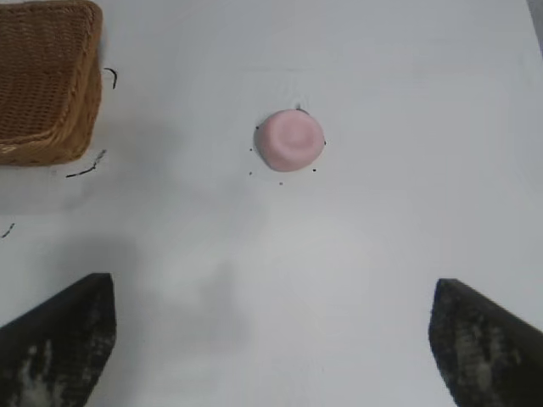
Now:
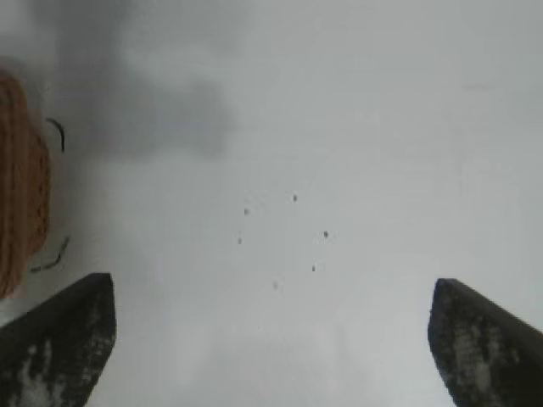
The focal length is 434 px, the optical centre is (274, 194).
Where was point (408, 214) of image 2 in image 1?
[393, 125]
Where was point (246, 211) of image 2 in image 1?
[257, 127]
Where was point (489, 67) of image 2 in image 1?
[444, 31]
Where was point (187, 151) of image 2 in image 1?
[210, 87]
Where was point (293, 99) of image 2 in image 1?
[296, 53]
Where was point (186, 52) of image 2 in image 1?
[215, 28]
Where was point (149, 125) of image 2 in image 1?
[182, 72]
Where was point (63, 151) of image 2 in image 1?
[112, 89]
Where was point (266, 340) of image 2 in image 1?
[272, 225]
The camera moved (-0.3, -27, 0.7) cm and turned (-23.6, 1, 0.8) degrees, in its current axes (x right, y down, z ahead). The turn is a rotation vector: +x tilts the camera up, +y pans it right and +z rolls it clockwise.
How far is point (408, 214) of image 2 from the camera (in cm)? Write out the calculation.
In image 1: (393, 125)
Lens distortion: small
Without the rotation = (393, 125) rotated by (23.6, -1, -0.8) degrees = (402, -85)
Disparity in y = -85 − 214 = -299 px
Pixels from centre = -85 − 194 = -279 px
Depth = (focal length × move down − pixels from centre × move ahead) ÷ disparity = (434 × (-27) − (-279) × 0.7) ÷ (-299) = (-11718 − (-195.3)) ÷ (-299) = -11522.7 ÷ (-299) = 38.5 cm
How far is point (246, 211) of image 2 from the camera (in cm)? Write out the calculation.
In image 1: (257, 127)
Lens distortion: small
Without the rotation = (257, 127) rotated by (23.6, -1, -0.8) degrees = (243, -81)
Disparity in y = -81 − 211 = -292 px
Pixels from centre = -81 − 194 = -275 px
Depth = (focal length × move down − pixels from centre × move ahead) ÷ disparity = (434 × (-27) − (-275) × 0.7) ÷ (-292) = (-11718 − (-192.5)) ÷ (-292) = -11525.5 ÷ (-292) = 39.5 cm
